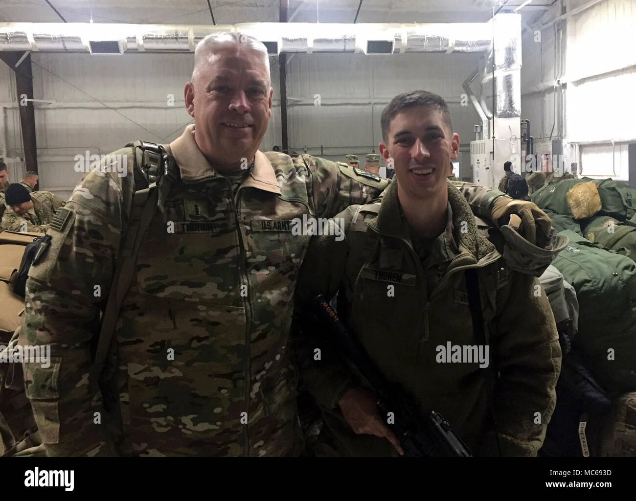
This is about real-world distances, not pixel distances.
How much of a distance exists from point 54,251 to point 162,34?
7.11 meters

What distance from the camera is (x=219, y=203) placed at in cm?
136

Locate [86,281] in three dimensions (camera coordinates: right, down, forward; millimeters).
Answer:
(-660, 87, 1229)

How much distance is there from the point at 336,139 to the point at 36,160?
22.0 ft

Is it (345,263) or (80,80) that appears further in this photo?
(80,80)

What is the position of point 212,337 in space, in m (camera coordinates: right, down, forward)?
(-0.33, 0.27, 1.35)

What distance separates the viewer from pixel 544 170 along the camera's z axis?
28.5 ft

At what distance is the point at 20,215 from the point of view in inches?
204

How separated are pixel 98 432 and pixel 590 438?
7.09 ft

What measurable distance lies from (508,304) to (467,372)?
26cm

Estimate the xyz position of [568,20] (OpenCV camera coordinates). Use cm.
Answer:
(493, -454, 849)

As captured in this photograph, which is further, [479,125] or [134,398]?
[479,125]

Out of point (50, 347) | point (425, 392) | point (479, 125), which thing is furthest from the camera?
point (479, 125)

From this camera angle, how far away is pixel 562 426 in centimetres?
198

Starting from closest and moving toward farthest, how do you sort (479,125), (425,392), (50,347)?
(50,347) < (425,392) < (479,125)

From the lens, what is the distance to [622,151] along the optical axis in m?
7.29

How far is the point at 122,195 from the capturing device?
1241 mm

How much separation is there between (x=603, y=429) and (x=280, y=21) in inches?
344

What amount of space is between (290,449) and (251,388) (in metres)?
0.33

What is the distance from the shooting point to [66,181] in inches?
381

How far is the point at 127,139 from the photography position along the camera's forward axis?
31.3ft

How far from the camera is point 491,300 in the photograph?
1391mm
